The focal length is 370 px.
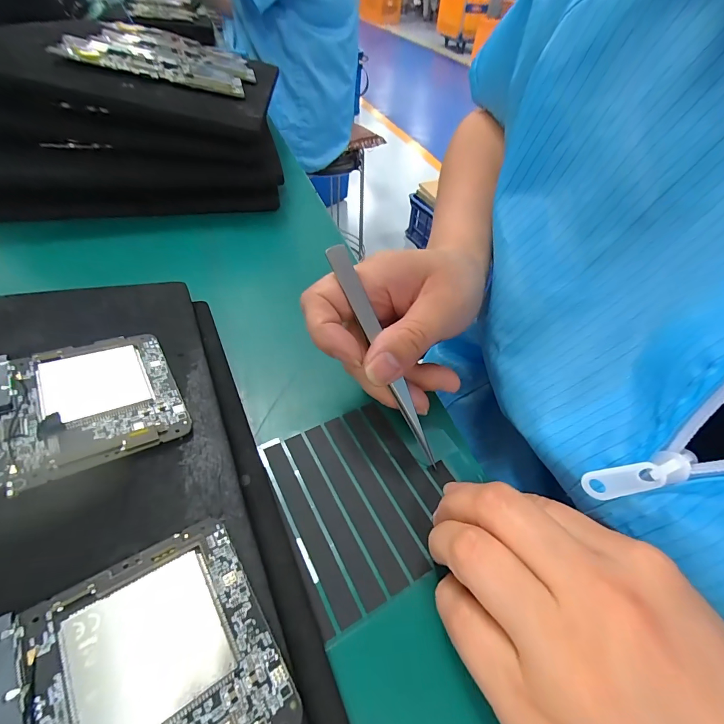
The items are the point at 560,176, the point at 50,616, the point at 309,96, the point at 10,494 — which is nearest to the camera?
the point at 50,616

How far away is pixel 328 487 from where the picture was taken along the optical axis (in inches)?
7.49

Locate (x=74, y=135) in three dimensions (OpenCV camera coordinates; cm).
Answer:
(-23.9, -18.9, 30.6)

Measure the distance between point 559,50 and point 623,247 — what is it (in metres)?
0.090

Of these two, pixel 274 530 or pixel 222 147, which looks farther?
pixel 222 147

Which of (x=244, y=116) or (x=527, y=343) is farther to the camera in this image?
(x=244, y=116)

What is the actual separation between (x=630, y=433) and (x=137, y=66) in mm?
471

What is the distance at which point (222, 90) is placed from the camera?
0.361 m

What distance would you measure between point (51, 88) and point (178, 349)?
0.842 feet

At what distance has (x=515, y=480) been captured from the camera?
9.15 inches

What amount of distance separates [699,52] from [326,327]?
174mm

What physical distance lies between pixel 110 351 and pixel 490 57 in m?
0.344

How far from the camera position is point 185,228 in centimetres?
34.5

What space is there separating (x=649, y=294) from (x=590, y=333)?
0.026 metres

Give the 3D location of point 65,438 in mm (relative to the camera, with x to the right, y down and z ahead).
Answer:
(-126, 33, 157)

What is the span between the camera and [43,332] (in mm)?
198

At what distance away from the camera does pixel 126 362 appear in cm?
18.9

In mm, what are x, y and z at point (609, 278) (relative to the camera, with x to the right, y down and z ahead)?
(111, -38, 165)

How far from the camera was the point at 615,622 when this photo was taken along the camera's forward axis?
104 millimetres

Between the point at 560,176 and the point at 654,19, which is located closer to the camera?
the point at 654,19

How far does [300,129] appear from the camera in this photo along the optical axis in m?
1.004

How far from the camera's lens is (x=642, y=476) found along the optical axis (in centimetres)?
12.5

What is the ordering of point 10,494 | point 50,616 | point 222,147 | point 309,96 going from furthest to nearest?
point 309,96 > point 222,147 > point 10,494 > point 50,616
